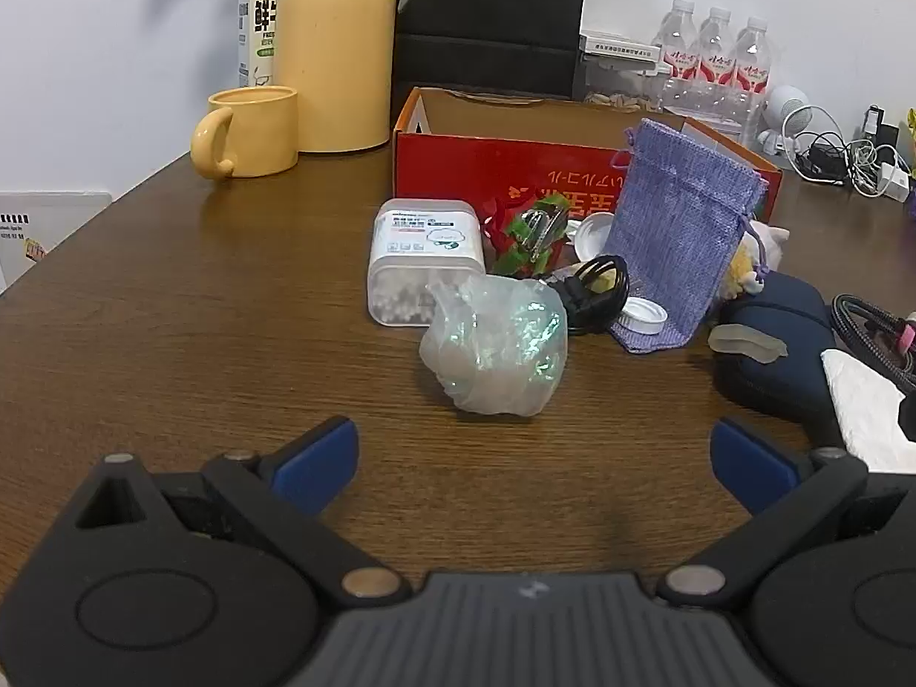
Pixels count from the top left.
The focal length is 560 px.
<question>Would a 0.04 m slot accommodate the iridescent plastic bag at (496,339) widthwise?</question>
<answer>no</answer>
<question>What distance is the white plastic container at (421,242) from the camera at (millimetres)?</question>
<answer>That's 298 mm.</answer>
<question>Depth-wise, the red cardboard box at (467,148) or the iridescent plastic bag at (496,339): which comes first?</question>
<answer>The iridescent plastic bag.</answer>
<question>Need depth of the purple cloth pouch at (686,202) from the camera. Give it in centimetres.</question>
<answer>Roughly 31.5 cm from the viewpoint.</answer>
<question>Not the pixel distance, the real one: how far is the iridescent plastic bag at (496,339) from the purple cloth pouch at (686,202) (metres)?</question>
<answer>They're about 0.158 m apart.</answer>
